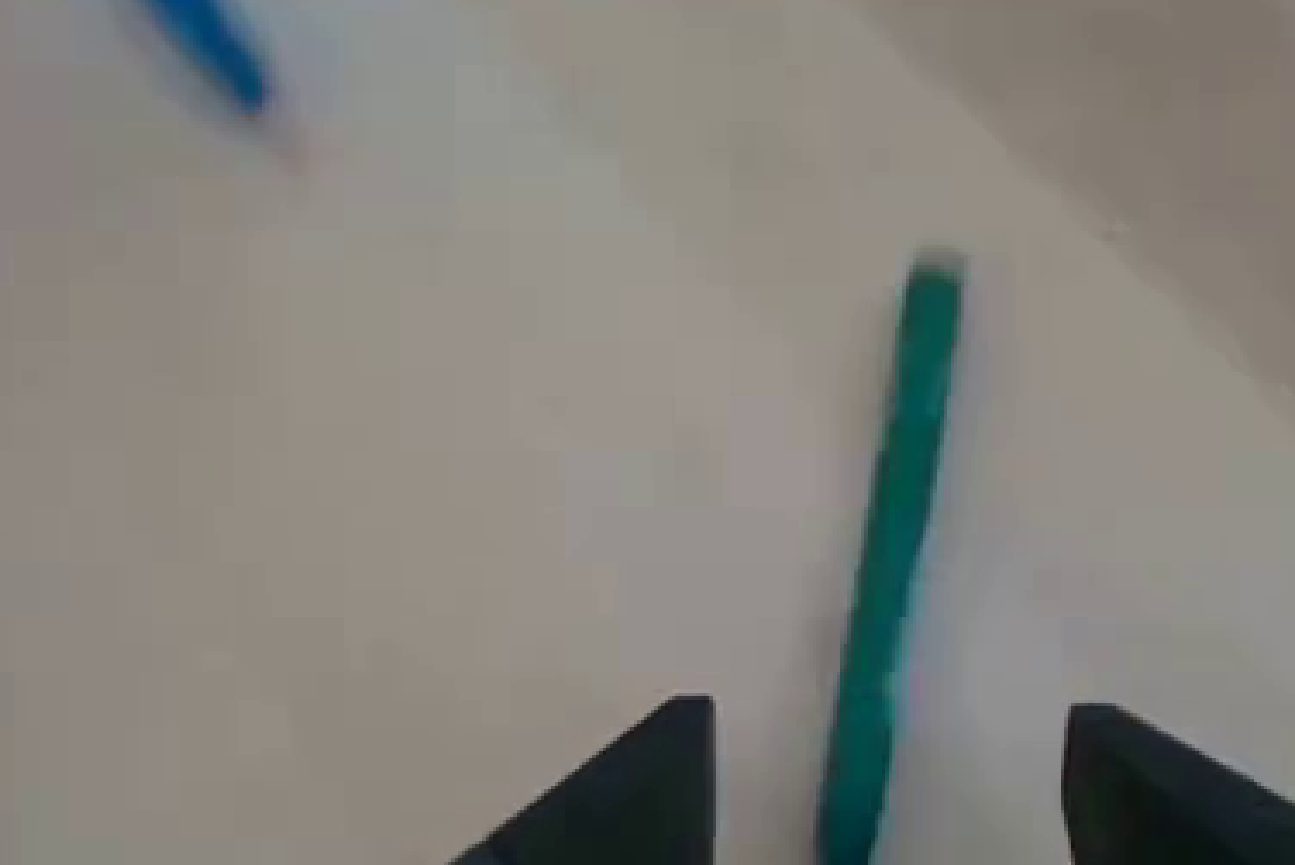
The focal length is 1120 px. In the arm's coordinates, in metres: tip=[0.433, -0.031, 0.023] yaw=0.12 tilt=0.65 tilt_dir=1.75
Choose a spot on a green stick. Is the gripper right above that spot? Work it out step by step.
Green stick: at (876, 577)
Spot straight below the gripper: (875, 793)
Gap right in the picture ~ 0.000 m
Gap up in the picture ~ 0.028 m
Picture right, in the arm's axes = (cos(yaw), sin(yaw)) = (cos(0.12), sin(0.12)) = (0.993, 0.120)
Picture up, in the arm's axes = (-sin(yaw), cos(yaw)) = (-0.120, 0.993)
Move = gap right * picture right + gap up * picture up = 0.000 * (0.993, 0.120) + 0.028 * (-0.120, 0.993) = (-0.003, 0.028) m
Goal = tip + move = (0.433, -0.031) + (-0.003, 0.028) = (0.430, -0.003) m
Distance to move = sqrt((-0.003)**2 + 0.028**2) = 0.028 m
Lined up (within 0.02 m)? 0.028 >= 0.02, so no
